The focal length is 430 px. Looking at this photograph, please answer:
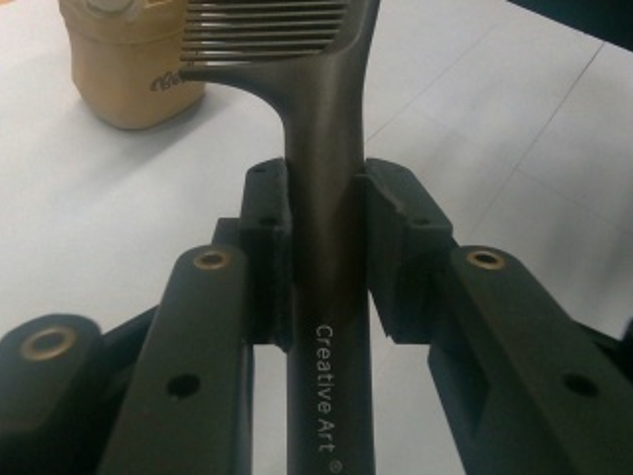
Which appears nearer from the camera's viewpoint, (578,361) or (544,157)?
(578,361)

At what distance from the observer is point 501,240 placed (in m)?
0.271

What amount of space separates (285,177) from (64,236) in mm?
178

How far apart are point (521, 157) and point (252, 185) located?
0.280m

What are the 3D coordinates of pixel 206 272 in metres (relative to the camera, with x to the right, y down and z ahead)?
(-0.020, 0.006, 0.076)

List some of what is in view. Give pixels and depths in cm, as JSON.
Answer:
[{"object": "comb", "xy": [327, 198], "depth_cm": 9.7}]

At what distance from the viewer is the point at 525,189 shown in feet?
0.988

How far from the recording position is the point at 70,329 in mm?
63

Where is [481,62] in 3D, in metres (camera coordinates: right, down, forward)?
(0.147, -0.157, 0.389)

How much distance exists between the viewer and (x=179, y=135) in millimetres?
279

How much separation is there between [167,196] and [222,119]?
0.076 metres

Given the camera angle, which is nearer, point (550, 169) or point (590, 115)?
point (550, 169)

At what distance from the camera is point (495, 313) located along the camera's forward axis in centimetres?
6.7

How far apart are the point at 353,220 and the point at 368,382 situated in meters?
0.036

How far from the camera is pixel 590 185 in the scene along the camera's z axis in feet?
1.033

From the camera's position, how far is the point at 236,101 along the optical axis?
30.6 cm

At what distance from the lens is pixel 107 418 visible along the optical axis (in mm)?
62

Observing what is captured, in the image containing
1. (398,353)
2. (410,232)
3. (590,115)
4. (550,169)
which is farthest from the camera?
(590,115)
